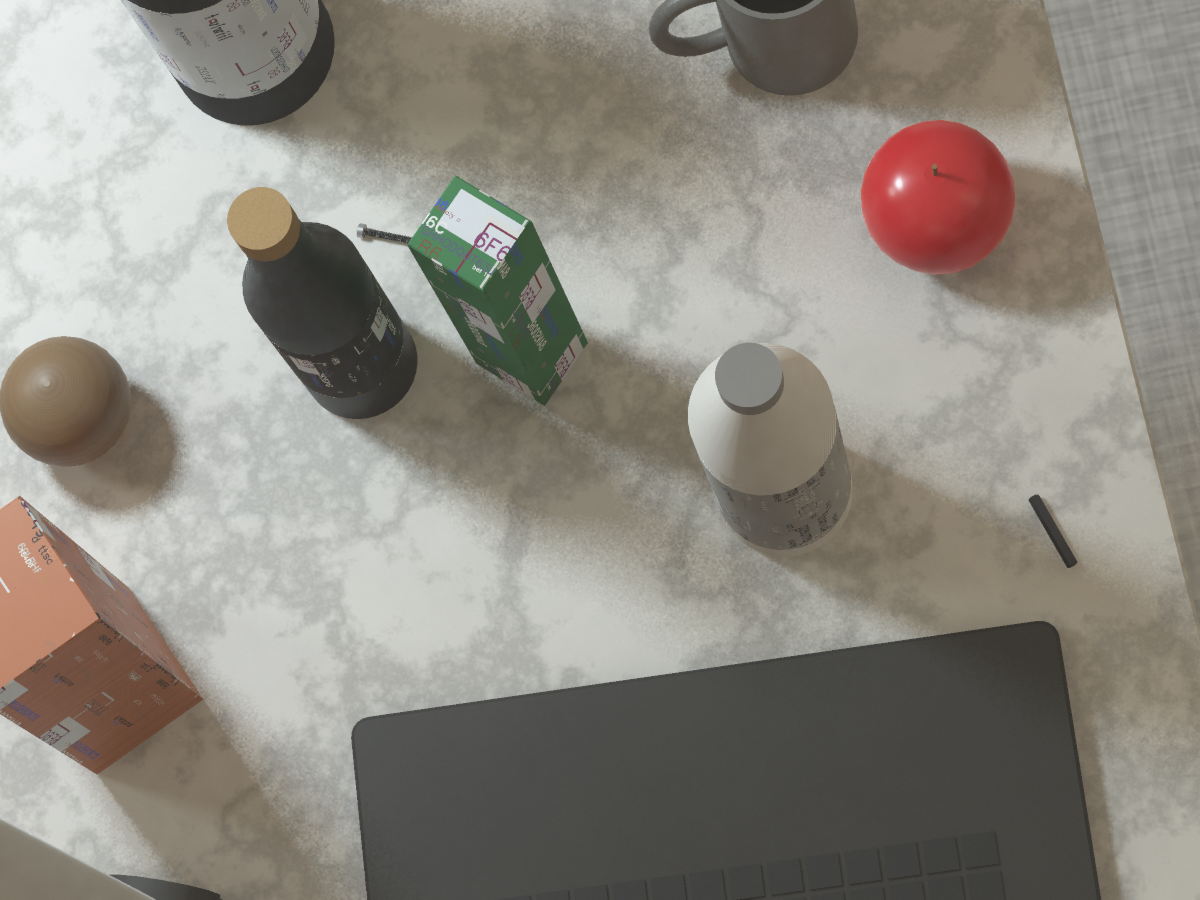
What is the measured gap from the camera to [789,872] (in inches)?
65.38

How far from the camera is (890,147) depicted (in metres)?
1.701

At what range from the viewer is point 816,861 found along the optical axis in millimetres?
1660

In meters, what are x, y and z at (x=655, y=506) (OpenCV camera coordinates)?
(0.028, 0.029, 1.731)

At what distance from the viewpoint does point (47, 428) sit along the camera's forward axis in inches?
67.78

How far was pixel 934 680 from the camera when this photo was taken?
1.677 meters

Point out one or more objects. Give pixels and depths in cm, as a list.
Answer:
- mug [770, 40]: 170.7 cm

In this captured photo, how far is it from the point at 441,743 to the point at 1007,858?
0.284 metres

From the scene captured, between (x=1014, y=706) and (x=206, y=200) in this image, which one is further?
(x=206, y=200)

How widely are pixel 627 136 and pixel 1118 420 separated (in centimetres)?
29.5

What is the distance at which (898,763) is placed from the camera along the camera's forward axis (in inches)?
65.69

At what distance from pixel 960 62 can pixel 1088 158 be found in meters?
0.933

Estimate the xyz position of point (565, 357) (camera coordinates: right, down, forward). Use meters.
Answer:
(-0.017, -0.047, 1.737)

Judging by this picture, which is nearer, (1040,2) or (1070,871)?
(1070,871)

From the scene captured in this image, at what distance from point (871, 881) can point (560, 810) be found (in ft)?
0.513

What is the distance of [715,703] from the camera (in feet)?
5.539

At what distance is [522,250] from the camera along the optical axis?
158.4 cm
